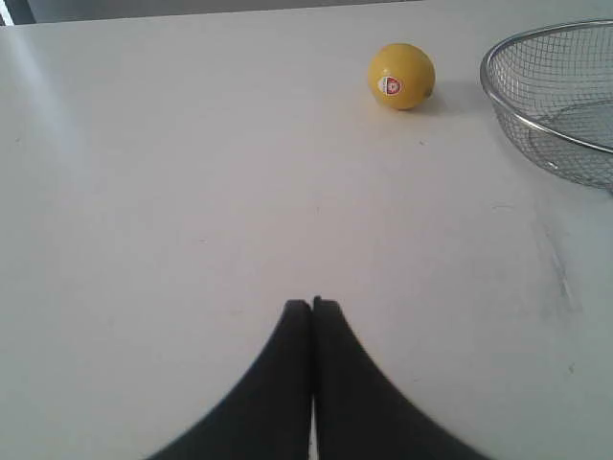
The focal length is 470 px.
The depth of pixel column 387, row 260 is 11.9 inches.
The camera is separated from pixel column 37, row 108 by 18.6 inches.
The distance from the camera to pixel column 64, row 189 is 14.6 inches.
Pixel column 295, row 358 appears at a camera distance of 3.4 inches.
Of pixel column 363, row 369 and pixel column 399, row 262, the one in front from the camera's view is pixel column 363, row 369.
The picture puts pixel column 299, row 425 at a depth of 2.7 inches.
